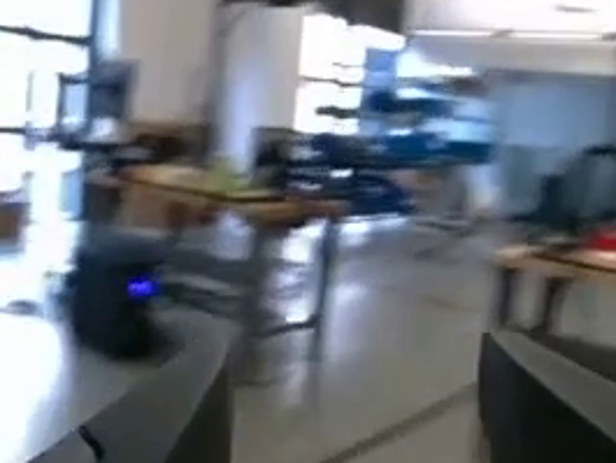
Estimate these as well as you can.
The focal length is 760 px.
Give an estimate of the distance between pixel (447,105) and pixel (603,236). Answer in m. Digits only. 2.5
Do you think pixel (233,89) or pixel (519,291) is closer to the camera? pixel (519,291)
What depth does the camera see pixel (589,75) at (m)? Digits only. 5.1
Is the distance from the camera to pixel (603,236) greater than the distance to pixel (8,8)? No.
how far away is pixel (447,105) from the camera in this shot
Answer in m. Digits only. 5.5
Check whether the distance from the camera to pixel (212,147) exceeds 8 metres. No.
